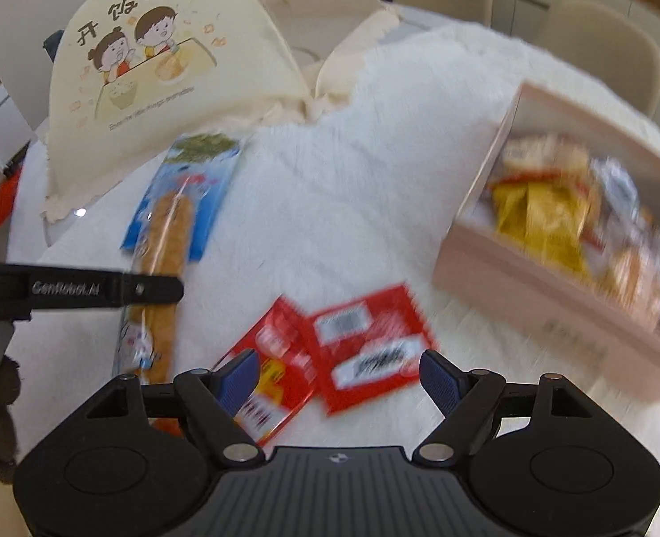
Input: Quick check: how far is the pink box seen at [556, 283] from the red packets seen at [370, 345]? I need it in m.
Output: Approx. 0.109 metres.
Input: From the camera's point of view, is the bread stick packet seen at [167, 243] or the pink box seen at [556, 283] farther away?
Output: The bread stick packet.
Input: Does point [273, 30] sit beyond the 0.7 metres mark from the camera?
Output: Nope.
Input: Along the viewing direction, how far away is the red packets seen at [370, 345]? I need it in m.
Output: Approx. 0.188 metres.
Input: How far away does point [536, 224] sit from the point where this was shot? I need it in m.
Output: Approx. 0.183 metres.
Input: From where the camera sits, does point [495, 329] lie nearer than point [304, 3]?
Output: Yep.
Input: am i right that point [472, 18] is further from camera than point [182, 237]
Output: Yep.
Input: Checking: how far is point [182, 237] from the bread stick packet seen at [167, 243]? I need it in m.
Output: Approx. 0.013 metres.
